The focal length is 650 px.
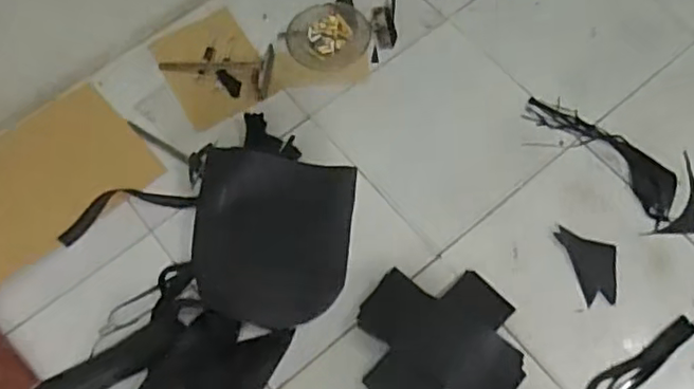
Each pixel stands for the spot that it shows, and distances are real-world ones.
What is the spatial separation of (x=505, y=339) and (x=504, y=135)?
416 mm

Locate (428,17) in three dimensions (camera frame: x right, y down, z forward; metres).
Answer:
(0.178, -0.384, 1.403)

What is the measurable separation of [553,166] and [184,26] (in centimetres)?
80.4

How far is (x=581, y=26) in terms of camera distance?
1.400 metres

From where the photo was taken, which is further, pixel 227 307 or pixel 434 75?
pixel 434 75

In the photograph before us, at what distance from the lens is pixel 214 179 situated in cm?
125.7

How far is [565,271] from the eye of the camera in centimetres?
121.9

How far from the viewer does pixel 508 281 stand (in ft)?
3.929

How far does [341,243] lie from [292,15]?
0.517 meters

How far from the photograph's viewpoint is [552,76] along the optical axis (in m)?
1.358

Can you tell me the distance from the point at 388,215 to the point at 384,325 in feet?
0.708

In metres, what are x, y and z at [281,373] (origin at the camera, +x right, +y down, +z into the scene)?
(-0.116, 0.320, 1.154)

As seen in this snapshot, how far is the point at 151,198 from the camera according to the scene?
1.265 meters

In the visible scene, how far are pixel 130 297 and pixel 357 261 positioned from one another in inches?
16.61

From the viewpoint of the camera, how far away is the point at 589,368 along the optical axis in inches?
45.01

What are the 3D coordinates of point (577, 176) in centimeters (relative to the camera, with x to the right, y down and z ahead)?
(45.6, -3.7, 128.3)

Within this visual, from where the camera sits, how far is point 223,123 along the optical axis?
4.310 ft

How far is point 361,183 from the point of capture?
128.2 centimetres

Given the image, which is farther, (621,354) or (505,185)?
(505,185)

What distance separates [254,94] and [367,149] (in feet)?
0.859

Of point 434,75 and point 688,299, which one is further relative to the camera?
point 434,75
